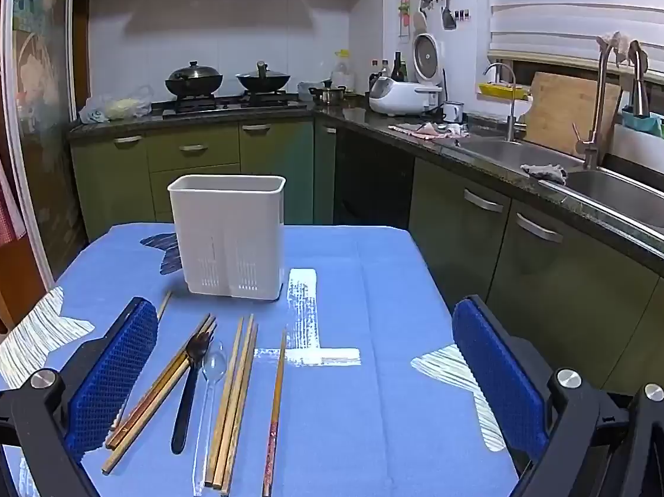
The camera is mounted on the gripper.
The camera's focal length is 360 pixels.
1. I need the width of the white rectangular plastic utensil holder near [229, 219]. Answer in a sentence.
I'd estimate 139 millimeters.
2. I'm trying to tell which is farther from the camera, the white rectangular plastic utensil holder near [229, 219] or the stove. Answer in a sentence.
It's the stove.
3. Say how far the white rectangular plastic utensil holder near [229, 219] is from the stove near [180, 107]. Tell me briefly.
About 1614 millimeters, straight-line.
